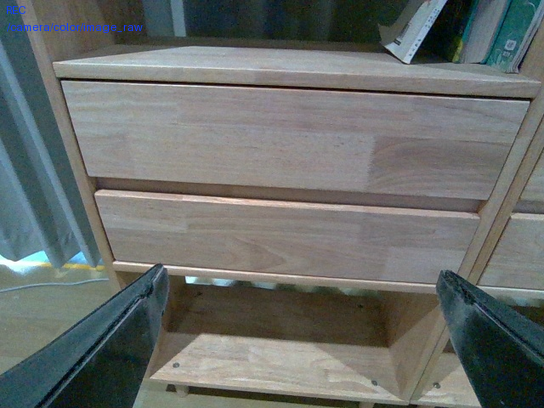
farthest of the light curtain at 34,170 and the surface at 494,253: light curtain at 34,170
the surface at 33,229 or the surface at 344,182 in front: surface at 344,182
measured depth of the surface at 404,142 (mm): 409
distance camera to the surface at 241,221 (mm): 491
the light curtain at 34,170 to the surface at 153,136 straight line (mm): 796
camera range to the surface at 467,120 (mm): 390
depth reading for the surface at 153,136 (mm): 433
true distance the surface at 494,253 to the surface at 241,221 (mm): 373
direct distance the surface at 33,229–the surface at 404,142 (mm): 1219
